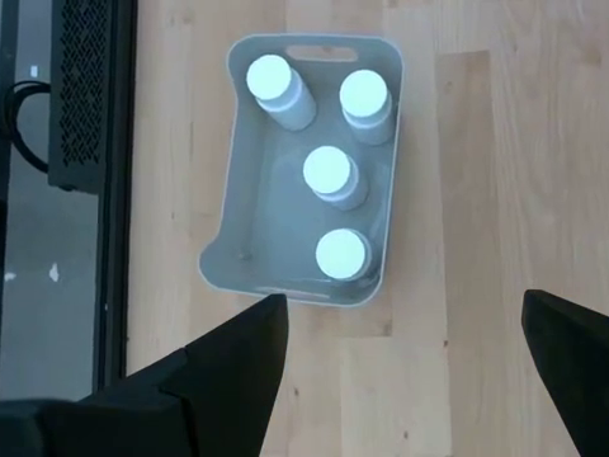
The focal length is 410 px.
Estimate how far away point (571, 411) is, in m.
0.086
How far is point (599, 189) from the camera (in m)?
0.341
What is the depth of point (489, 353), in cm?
34.1
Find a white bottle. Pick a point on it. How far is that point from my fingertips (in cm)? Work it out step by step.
Where the fingertips would meet: pixel (402, 304), depth ≈ 11.0 cm
White bottle: pixel (278, 88), depth ≈ 31.3 cm
Ahead = object depth − fingertip depth = 31.3 − 11.0 = 20.3 cm
Right of the fingertips ≈ -7.6 cm
Down from the fingertips ≈ -12.9 cm
Straight-line distance = √(ahead² + right² + down²) = √(20.3² + (-7.6)² + (-12.9)²) = 25.2 cm
